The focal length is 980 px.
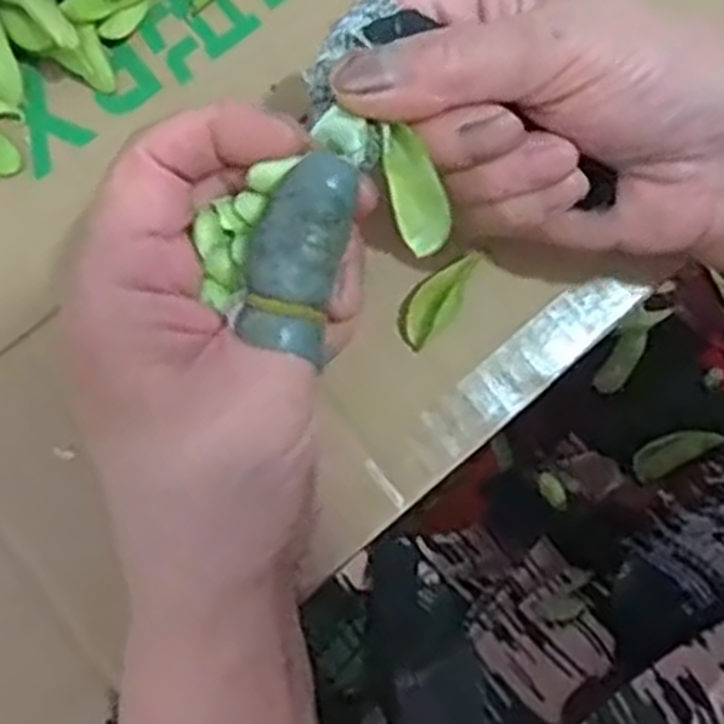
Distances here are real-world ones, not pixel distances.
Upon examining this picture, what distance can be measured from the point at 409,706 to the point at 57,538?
11.5 centimetres

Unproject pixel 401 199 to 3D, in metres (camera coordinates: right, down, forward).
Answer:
(0.010, -0.042, 0.245)

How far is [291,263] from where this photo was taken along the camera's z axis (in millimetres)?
233

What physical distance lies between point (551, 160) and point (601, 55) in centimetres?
3.0

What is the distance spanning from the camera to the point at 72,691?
0.31m

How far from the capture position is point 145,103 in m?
0.32

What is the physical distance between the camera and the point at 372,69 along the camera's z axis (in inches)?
9.22

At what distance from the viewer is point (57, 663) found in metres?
0.31

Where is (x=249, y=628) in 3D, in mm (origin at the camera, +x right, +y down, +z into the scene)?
(-28, 63, 255)

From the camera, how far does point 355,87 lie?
0.23 metres

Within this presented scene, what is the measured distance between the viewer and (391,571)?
55.5 cm

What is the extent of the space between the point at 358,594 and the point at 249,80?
31.1 centimetres

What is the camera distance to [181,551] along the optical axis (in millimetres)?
245

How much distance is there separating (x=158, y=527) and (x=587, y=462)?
1.142ft

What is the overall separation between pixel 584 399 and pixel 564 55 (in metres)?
0.34

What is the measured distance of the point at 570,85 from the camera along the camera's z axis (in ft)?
0.76

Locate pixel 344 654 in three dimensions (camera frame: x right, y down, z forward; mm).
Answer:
(-10, 140, 516)
